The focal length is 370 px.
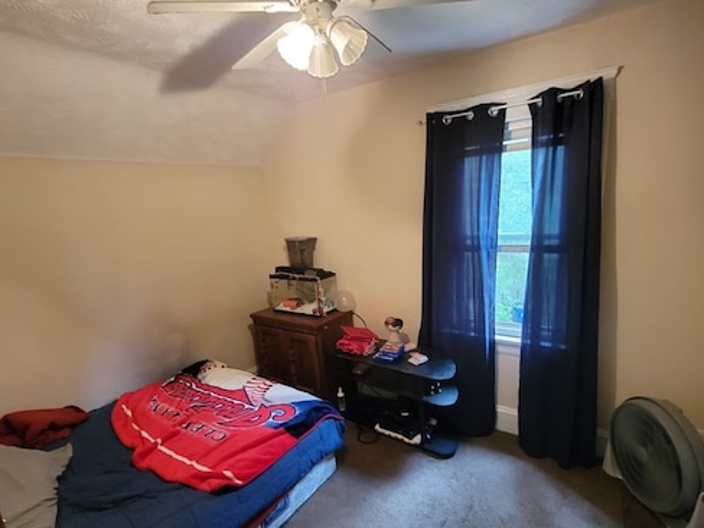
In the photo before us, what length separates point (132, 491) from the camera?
1595 millimetres

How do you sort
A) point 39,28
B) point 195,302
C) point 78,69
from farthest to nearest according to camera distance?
point 195,302 > point 78,69 > point 39,28

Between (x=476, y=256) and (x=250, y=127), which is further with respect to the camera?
(x=250, y=127)

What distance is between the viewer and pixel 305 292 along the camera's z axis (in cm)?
304

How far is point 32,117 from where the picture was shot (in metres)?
1.97

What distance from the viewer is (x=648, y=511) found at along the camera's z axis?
1711 millimetres

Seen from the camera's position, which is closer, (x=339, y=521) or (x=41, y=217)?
(x=339, y=521)

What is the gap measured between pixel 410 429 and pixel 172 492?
1402 millimetres

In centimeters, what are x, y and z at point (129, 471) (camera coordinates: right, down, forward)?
(-109, 102, 175)

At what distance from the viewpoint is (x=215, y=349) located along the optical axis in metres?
3.05

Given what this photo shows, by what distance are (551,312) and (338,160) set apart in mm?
1793

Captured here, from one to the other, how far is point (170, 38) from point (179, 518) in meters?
2.10

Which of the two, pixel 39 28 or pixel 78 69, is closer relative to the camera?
pixel 39 28

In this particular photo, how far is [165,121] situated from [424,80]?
1.68m

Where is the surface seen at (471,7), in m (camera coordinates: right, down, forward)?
(0.52, -1.11, 1.69)

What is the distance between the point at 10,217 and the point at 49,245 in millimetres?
224

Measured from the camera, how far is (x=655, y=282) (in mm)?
1850

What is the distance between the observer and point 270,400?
2206 millimetres

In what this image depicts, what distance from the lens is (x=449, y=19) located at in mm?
1791

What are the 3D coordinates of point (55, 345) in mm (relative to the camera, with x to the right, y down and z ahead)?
(-1806, 506, 2225)

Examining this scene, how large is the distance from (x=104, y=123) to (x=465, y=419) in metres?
2.87

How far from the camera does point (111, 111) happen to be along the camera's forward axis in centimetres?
220

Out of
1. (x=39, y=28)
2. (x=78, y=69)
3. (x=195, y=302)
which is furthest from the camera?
(x=195, y=302)
